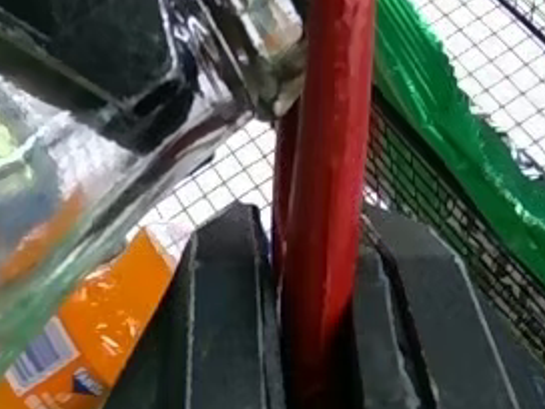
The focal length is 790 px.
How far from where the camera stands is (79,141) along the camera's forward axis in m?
0.077

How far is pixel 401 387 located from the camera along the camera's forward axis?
0.216 ft

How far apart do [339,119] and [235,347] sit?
2.1cm

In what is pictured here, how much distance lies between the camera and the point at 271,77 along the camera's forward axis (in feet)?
0.285

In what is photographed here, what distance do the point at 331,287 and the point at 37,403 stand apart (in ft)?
1.084

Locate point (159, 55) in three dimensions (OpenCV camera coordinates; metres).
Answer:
(-0.010, -0.014, 0.072)

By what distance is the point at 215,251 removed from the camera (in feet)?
0.266

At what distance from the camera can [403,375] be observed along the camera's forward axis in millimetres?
67

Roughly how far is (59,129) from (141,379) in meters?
0.025

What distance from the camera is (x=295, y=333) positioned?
70mm

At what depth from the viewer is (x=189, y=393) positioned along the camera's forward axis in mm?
64

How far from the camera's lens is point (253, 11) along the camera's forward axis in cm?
8.4

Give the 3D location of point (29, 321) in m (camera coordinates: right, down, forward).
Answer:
(-0.026, 0.012, 0.083)

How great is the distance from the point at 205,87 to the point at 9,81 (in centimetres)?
2.1

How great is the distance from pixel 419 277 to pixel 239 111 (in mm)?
29

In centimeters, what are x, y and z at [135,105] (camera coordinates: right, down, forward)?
(-1.4, -1.0, 7.9)

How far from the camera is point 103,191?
0.261 ft
